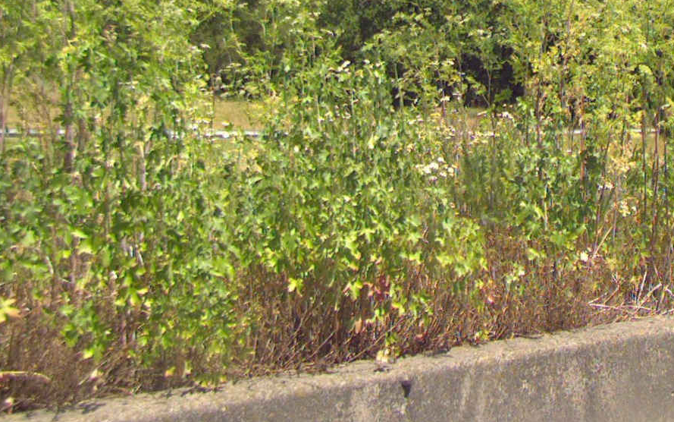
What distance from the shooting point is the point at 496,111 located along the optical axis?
9.25ft

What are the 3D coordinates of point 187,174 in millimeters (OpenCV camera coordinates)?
(-527, -133, 2788)

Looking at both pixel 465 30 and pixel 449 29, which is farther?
pixel 449 29

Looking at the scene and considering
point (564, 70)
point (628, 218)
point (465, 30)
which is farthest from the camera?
point (628, 218)

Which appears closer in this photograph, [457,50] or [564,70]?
[564,70]

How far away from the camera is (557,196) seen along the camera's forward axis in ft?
8.51

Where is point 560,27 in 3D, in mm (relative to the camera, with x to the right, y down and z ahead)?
(894, -699, 2847)

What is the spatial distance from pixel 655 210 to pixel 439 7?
1.32 meters

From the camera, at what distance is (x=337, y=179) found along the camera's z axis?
2288 millimetres

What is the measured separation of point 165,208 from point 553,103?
1641mm

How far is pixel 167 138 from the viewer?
2.49m

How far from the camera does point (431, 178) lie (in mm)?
3319

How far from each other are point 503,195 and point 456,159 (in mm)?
442

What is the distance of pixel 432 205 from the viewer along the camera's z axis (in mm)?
3257

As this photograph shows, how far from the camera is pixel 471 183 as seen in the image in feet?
10.3

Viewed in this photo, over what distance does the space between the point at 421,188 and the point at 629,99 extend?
1048 millimetres

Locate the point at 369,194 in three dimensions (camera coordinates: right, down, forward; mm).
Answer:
(138, -66, 3011)

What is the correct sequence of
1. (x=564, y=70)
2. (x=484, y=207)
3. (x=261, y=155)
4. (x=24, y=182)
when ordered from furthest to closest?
(x=484, y=207) → (x=564, y=70) → (x=261, y=155) → (x=24, y=182)

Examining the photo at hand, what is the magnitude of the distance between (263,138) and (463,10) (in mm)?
1210

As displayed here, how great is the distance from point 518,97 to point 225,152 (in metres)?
1.13

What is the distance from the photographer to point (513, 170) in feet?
8.85

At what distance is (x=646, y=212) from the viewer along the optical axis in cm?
345

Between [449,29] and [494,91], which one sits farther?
[449,29]
